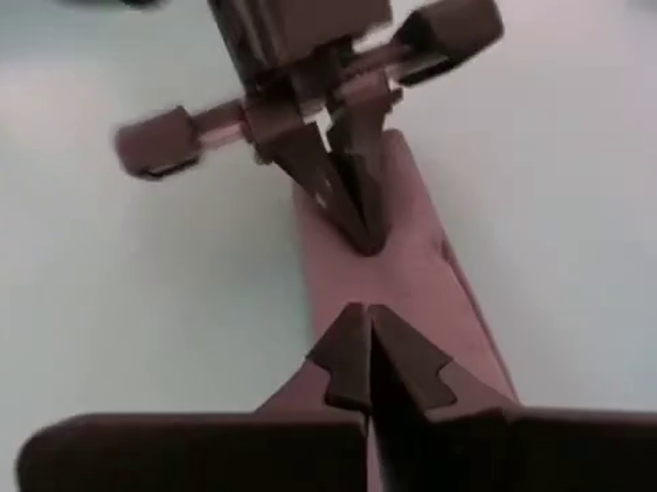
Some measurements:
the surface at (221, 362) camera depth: 22.4 centimeters.
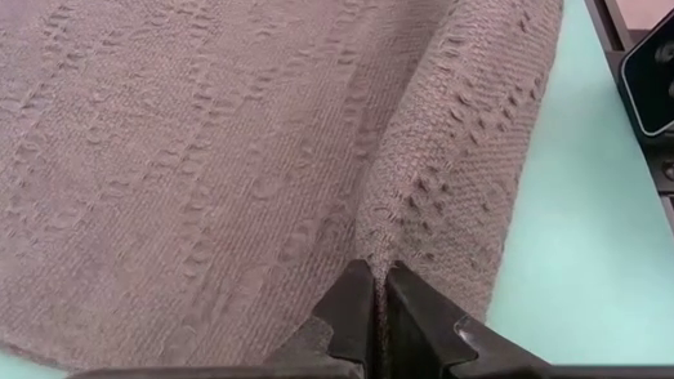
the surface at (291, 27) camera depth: 19.6 centimeters.
